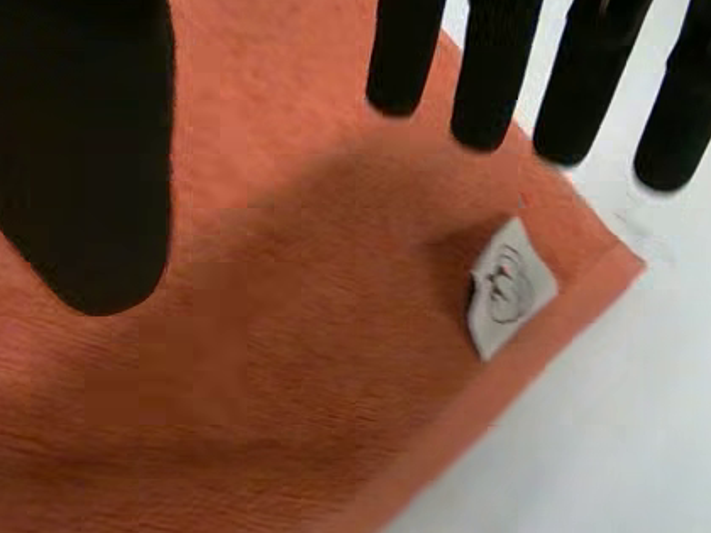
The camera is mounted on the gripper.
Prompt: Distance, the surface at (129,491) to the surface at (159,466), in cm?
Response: 0.9

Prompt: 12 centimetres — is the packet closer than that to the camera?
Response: not in the image

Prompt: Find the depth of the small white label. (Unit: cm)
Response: 24.0

